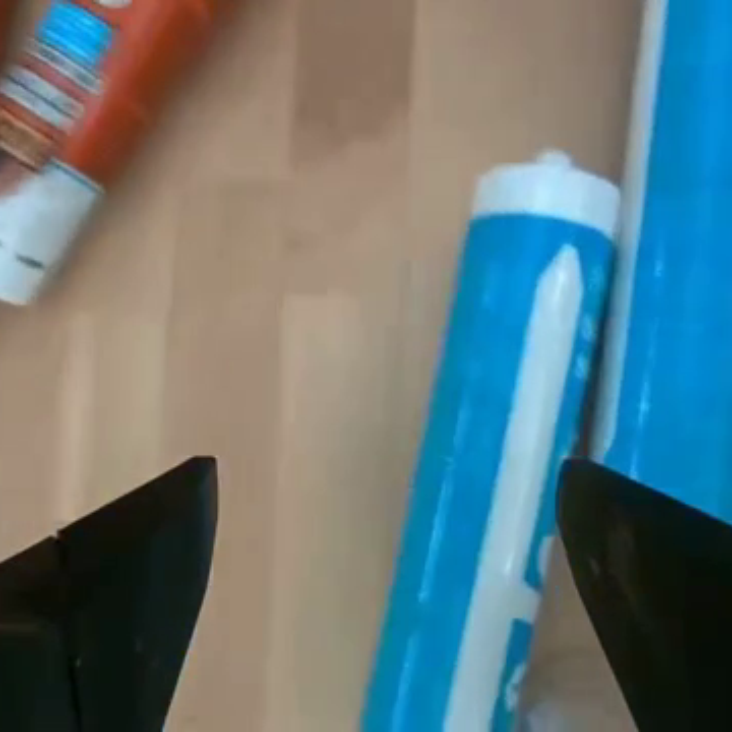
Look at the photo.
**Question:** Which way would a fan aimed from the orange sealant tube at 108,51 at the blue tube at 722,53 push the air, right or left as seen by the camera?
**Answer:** right

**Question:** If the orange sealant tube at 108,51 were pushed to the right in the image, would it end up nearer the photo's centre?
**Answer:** yes

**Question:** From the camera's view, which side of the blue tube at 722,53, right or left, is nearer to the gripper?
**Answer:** left

